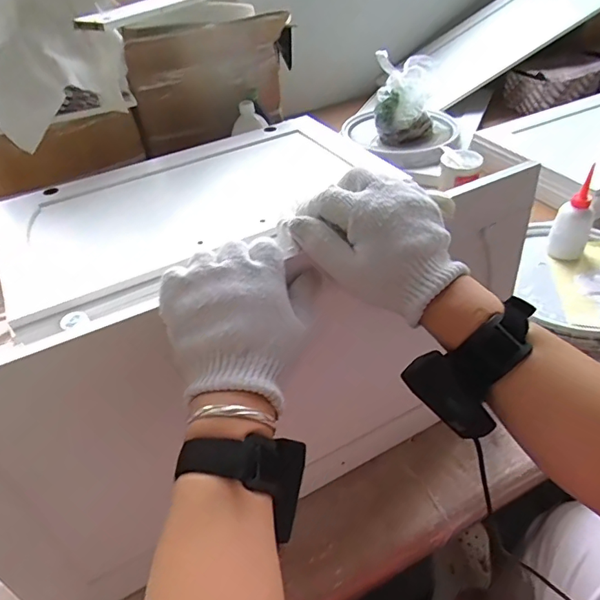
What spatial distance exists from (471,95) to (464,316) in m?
1.269

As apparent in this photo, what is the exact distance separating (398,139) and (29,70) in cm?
78.5

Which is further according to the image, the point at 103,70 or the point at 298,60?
the point at 298,60

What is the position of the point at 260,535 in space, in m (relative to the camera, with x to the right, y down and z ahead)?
(-0.024, 0.143, 0.296)

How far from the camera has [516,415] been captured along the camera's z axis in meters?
0.353

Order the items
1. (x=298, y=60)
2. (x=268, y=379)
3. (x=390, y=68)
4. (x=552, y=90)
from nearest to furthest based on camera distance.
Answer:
(x=268, y=379) → (x=390, y=68) → (x=552, y=90) → (x=298, y=60)

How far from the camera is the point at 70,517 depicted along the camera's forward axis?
41.3 cm

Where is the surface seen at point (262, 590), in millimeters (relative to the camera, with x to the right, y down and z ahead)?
(-22, 169, 283)

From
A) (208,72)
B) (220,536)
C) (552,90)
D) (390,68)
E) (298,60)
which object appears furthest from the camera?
(298,60)

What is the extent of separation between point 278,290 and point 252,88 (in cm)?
83.8

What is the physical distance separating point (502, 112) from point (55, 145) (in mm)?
1189

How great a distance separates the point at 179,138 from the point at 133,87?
5.36 inches

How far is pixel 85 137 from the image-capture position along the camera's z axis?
1029 millimetres

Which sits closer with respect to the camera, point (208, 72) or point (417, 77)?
point (208, 72)

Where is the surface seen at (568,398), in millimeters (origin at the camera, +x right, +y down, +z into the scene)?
(184, 67, 335)

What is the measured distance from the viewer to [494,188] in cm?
46.5

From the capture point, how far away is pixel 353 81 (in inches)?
61.22

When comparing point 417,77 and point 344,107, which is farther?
point 344,107

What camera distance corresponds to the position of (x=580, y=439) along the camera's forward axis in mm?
330

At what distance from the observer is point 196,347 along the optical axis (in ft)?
1.117

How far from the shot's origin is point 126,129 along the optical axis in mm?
1049

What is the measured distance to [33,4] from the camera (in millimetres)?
807

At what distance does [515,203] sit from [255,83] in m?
0.778
